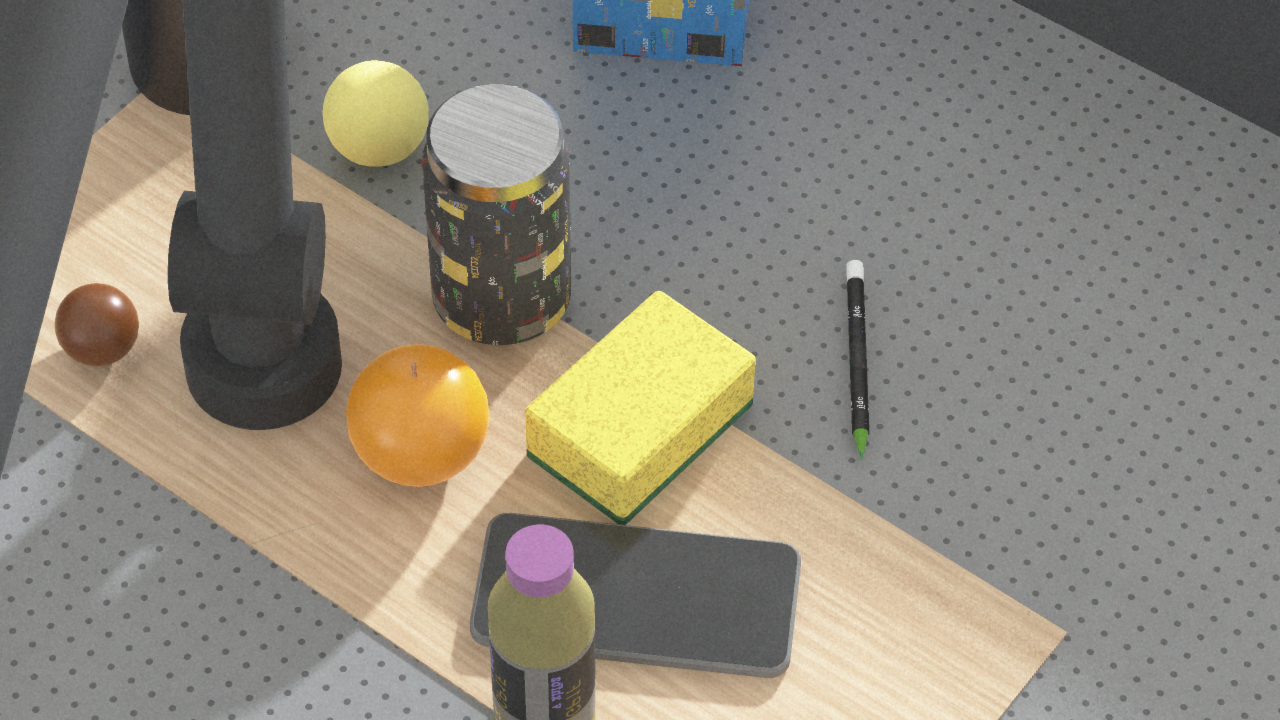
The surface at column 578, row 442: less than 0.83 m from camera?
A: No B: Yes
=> A
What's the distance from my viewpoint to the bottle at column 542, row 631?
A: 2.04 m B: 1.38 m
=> B
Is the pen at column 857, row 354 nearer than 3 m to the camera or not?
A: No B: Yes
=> B
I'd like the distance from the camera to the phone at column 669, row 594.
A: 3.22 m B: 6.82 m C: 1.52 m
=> C
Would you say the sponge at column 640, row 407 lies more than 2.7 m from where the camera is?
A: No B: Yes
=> A
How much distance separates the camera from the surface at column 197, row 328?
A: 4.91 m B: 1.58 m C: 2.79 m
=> B
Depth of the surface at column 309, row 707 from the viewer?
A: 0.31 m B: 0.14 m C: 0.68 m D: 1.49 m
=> D
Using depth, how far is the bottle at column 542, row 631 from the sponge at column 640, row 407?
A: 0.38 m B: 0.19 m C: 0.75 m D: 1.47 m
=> B
